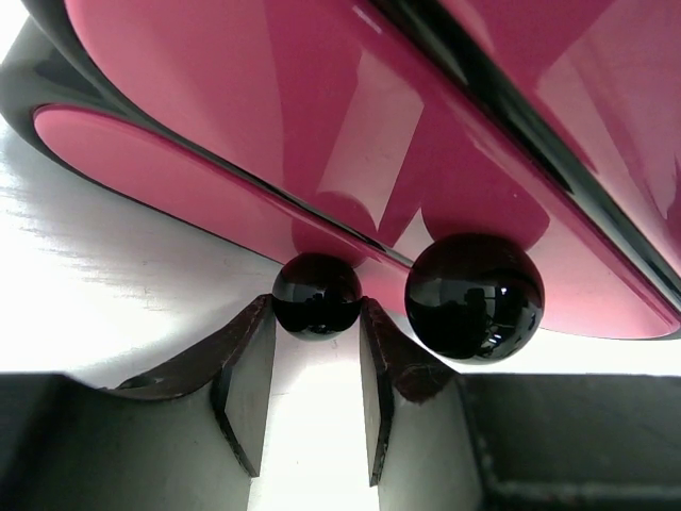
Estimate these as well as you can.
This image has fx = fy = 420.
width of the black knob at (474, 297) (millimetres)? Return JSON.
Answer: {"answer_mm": 28}
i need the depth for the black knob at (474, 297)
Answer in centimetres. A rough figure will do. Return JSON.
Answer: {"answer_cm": 8}
